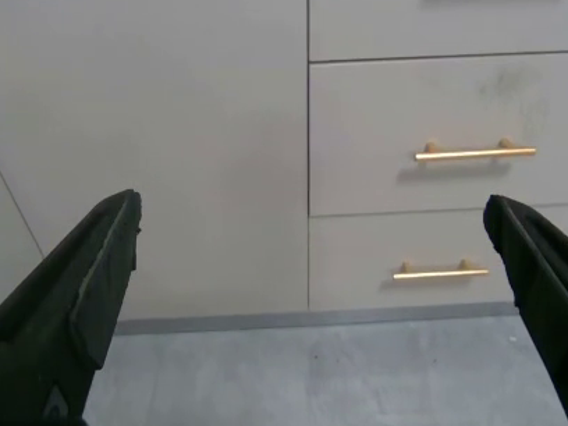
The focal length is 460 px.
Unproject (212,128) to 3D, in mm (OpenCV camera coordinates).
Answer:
(-83, -99, 535)

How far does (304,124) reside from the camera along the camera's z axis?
1.754 feet

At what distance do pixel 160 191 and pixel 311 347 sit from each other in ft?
1.29

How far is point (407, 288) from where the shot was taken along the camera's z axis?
74.2 centimetres

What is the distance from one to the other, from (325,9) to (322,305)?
0.47 m

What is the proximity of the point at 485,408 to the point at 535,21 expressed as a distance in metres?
0.58

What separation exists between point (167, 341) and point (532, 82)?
696mm

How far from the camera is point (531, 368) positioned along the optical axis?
769mm

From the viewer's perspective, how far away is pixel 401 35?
0.47 m

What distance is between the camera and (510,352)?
0.79 metres

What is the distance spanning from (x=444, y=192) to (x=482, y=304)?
0.30 m

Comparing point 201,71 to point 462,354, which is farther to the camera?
point 462,354

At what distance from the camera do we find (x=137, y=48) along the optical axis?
0.47 m

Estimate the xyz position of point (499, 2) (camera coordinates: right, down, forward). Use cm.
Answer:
(21.6, -21.2, 45.7)

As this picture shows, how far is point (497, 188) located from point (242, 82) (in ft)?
1.21

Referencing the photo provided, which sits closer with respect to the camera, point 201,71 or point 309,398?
point 201,71

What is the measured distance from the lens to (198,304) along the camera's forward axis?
2.456ft

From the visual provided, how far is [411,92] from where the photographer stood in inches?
20.25

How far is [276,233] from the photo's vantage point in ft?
2.12

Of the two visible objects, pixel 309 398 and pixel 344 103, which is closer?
pixel 344 103

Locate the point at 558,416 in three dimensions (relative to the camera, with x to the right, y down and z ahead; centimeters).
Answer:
(44.1, 32.7, 72.1)
